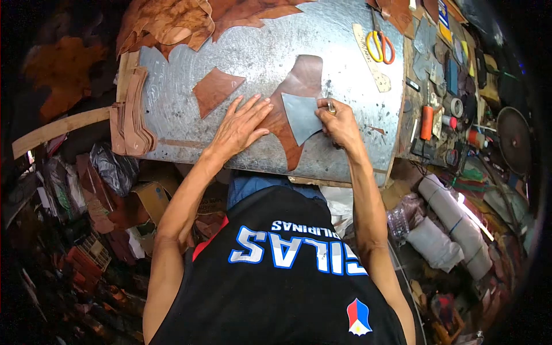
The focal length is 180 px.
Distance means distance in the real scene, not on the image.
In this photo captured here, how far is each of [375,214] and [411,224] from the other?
155.7 centimetres

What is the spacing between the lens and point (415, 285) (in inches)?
34.71

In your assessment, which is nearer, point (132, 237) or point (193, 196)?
point (193, 196)

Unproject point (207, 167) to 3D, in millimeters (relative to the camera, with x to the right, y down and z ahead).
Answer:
(-127, -10, 341)

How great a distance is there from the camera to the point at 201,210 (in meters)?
1.178

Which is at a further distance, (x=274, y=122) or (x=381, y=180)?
(x=381, y=180)

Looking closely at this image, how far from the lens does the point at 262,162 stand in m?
0.438

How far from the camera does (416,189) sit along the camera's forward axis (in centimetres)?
145.6

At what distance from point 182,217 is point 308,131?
0.337 metres

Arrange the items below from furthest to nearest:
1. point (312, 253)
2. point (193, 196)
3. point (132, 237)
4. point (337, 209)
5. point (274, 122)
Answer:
point (132, 237)
point (337, 209)
point (274, 122)
point (193, 196)
point (312, 253)

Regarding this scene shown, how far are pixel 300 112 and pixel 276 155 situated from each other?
0.118 meters

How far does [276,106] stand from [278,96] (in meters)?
0.024

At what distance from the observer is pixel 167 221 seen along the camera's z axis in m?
0.305

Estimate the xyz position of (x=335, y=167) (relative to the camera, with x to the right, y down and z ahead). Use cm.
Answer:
(16.9, -1.5, 44.5)

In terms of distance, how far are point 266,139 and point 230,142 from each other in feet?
0.335

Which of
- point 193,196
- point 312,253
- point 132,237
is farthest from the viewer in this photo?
point 132,237

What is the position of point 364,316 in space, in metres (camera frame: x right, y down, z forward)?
(0.123, 0.188, 0.149)

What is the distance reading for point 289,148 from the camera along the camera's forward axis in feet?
1.404

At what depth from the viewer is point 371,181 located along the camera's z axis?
315mm

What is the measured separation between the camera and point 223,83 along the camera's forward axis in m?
0.349

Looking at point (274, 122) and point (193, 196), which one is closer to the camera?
point (193, 196)

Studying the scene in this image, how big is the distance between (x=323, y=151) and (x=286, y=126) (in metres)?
0.116

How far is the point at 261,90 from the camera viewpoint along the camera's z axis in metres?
0.375
